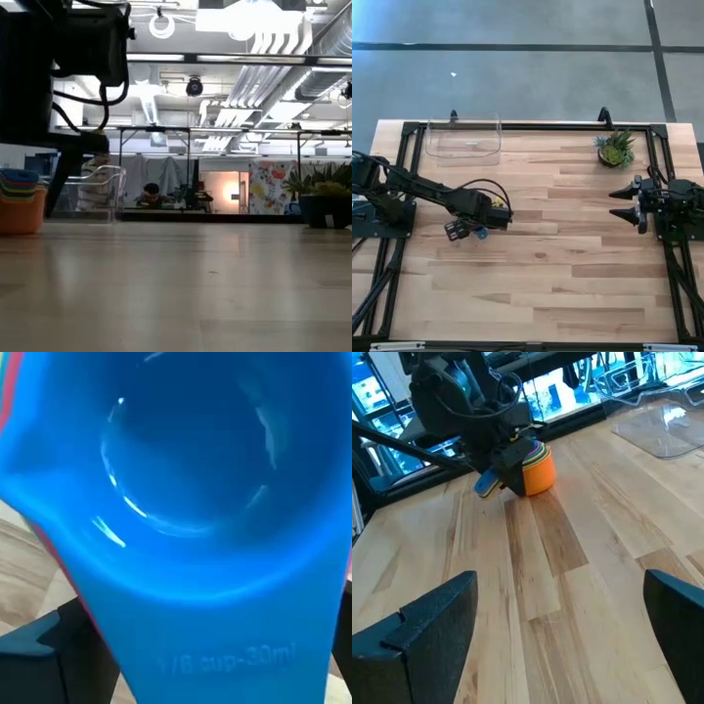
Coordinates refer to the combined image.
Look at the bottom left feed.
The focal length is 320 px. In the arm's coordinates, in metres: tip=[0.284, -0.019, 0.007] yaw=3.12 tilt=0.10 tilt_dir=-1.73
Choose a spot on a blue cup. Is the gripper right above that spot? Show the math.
Blue cup: pixel (190, 479)
Where the gripper would land: (229, 585)
Gap right in the image ≈ -0.014 m
Gap up in the image ≈ 0.036 m
Image right, in the arm's axes = (cos(yaw), sin(yaw)) = (cos(3.12), sin(3.12)) = (-1.000, 0.022)
Image up, in the arm's axes = (-sin(yaw), cos(yaw)) = (-0.022, -1.000)
Move = gap right × image right + gap up × image up = -0.014 × (-1.000, 0.022) + 0.036 × (-0.022, -1.000) = (0.013, -0.036) m
Target = tip + move = (0.284, -0.019) + (0.013, -0.036) = (0.297, -0.055) m
Distance to move = √(0.013² + (-0.036)²) = 0.038 m
Lined up (within 0.02 m)? 0.038 ≥ 0.02, so no
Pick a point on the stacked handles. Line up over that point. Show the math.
Stacked handles: pixel (218, 644)
Where the gripper would land: (229, 585)
Gap right in the image ≈ -0.007 m
Gap up in the image ≈ 0.009 m (measured parallel to the ground, though from here the point appears below the landing spot)
Image right, in the arm's axes = (cos(yaw), sin(yaw)) = (cos(3.12), sin(3.12)) = (-1.000, 0.022)
Image up, in the arm's axes = (-sin(yaw), cos(yaw)) = (-0.022, -1.000)
Move = gap right × image right + gap up × image up = -0.007 × (-1.000, 0.022) + 0.009 × (-0.022, -1.000) = (0.007, -0.009) m
Target = tip + move = (0.284, -0.019) + (0.007, -0.009) = (0.291, -0.028) m
Distance to move = √(0.007² + (-0.009)²) = 0.011 m
Already lined up (within 0.02 m)? 0.011 < 0.02, so yes
